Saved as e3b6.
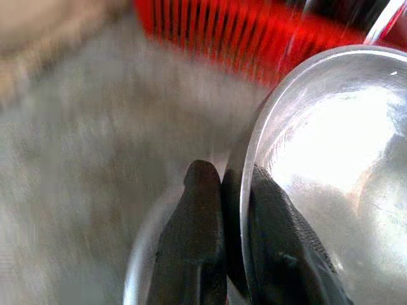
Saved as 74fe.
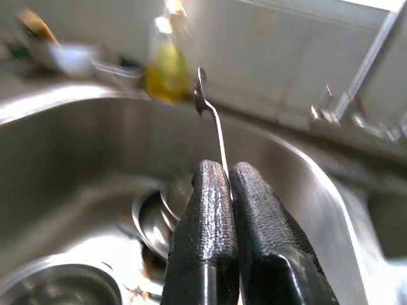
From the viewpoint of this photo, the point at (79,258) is 36.8 cm away.
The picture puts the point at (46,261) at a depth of 32.1 cm.
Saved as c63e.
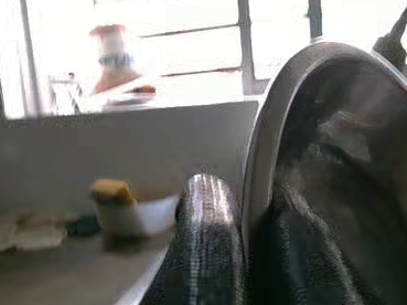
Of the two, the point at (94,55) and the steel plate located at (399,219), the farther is the point at (94,55).
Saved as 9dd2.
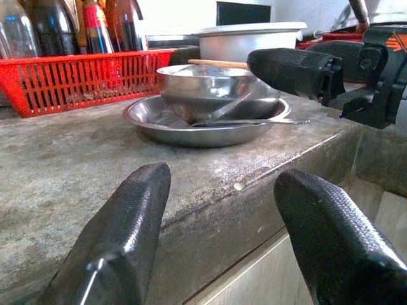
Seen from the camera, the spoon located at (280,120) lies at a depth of 24.7 cm.
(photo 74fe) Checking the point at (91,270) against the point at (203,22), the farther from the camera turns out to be the point at (203,22).
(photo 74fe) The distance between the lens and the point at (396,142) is 33.2 cm.
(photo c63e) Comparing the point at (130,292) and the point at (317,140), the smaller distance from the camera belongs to the point at (317,140).
